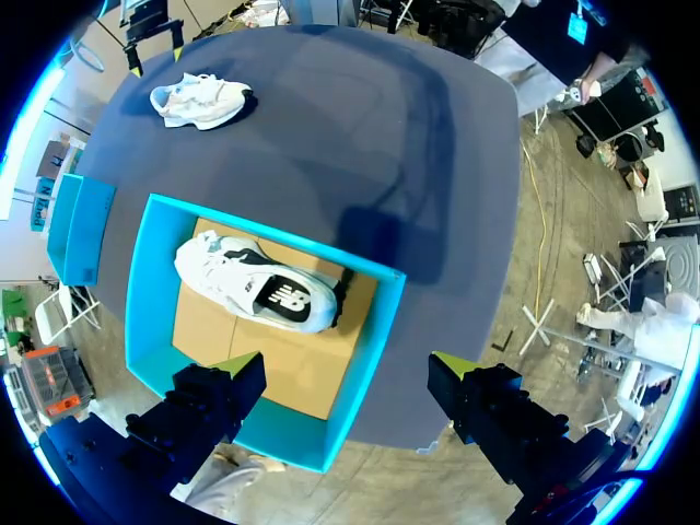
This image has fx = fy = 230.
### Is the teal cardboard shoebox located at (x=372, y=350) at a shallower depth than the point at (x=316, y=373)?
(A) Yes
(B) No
(A) Yes

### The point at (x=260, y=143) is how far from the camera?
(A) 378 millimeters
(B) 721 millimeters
(A) 378 millimeters

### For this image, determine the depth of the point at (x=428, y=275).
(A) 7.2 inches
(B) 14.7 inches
(B) 14.7 inches

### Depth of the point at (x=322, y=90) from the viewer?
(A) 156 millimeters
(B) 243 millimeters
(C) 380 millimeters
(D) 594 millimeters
(C) 380 millimeters

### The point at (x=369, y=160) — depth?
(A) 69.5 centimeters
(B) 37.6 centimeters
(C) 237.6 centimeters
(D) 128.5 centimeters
(B) 37.6 centimeters

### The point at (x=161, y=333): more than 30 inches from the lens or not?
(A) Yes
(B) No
(B) No

